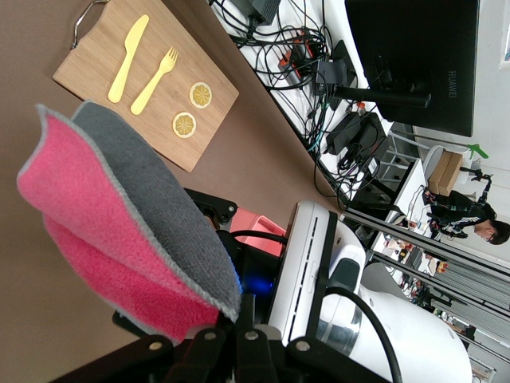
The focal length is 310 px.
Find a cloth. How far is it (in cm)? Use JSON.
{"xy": [121, 219], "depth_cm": 14.8}
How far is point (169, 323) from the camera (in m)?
0.155
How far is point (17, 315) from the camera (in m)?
0.593
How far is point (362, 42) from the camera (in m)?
0.901
